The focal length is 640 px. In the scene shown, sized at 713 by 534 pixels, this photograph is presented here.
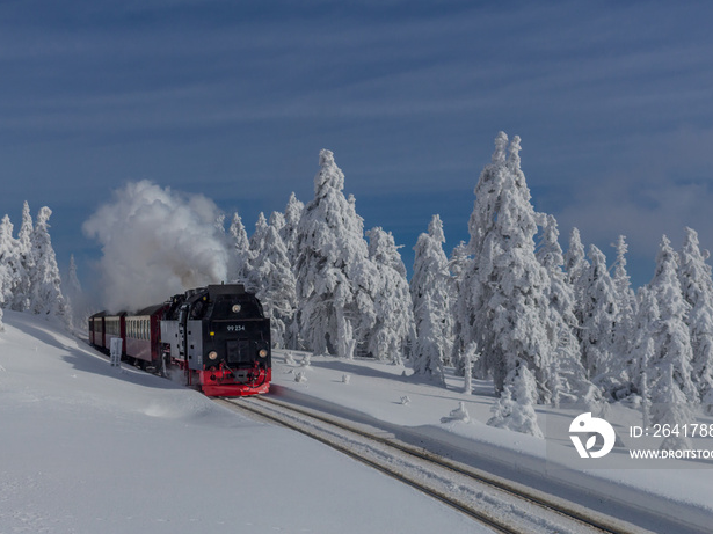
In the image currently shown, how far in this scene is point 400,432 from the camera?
15.9 m

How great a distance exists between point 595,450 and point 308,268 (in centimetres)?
2970

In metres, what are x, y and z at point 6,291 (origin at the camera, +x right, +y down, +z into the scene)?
(-36.60, 2.54, 66.81)

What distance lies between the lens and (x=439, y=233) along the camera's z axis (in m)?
58.6

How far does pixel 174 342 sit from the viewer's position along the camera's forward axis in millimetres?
27693

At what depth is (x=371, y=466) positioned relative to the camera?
12142 mm

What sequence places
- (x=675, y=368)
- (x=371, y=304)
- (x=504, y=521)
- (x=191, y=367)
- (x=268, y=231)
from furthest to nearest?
1. (x=268, y=231)
2. (x=371, y=304)
3. (x=675, y=368)
4. (x=191, y=367)
5. (x=504, y=521)

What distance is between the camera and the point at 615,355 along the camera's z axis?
43018 mm

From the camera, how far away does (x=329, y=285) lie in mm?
41364

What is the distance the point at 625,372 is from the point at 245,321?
983 inches

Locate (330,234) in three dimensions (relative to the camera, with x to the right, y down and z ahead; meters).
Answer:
(-1.67, -2.13, 41.70)

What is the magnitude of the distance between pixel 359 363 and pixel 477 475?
31057 millimetres

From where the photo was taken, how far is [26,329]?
38.8 m

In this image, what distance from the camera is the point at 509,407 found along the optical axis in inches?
712

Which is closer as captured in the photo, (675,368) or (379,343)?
(675,368)

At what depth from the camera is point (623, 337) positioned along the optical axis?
43.2 metres

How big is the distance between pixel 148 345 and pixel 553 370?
20.9 metres

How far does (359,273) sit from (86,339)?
32834 millimetres

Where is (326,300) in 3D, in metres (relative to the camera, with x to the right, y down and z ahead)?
(-2.02, 2.25, 42.65)

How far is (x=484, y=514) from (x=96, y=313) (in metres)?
46.0

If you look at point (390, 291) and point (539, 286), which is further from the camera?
point (390, 291)

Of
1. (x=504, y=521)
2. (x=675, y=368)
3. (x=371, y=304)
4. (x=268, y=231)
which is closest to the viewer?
(x=504, y=521)

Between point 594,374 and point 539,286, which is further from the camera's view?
point 594,374
